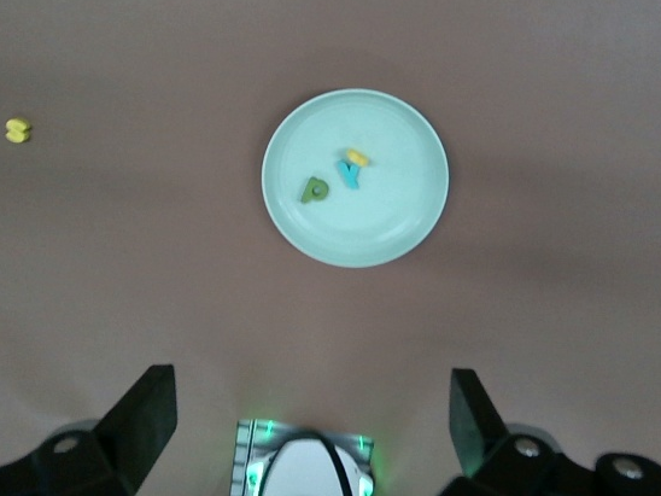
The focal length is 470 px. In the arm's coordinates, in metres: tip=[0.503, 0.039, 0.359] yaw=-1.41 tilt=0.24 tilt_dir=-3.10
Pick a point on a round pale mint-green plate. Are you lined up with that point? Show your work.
Round pale mint-green plate: at (367, 225)
Spot straight below the gripper: (343, 147)
Offset right in the picture ≈ 0.025 m
Offset up in the picture ≈ -0.091 m
Picture right, in the arm's axes = (cos(yaw), sin(yaw)) = (cos(-1.41), sin(-1.41)) = (0.160, -0.987)
Picture up, in the arm's axes = (-sin(yaw), cos(yaw)) = (0.987, 0.160)
Move = offset right · picture right + offset up · picture up = 0.025 · (0.160, -0.987) + (-0.091) · (0.987, 0.160) = (-0.086, -0.039) m
New position = tip + move = (0.503, 0.039) + (-0.086, -0.039) = (0.417, 0.000) m
Distance to move = √((-0.086)² + (-0.039)²) = 0.094 m
Lined up (within 0.02 m)? 0.094 ≥ 0.02, so no
